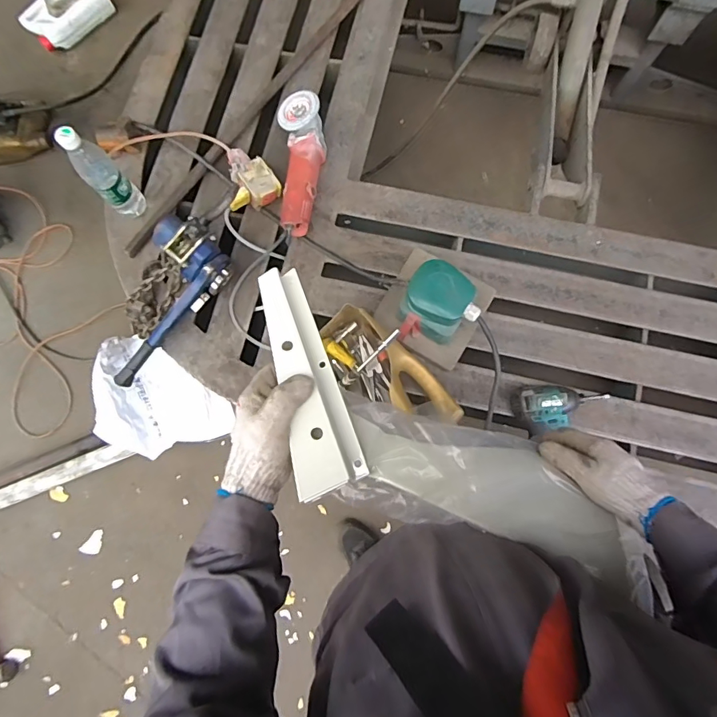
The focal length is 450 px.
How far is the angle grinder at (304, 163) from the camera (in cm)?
93.2
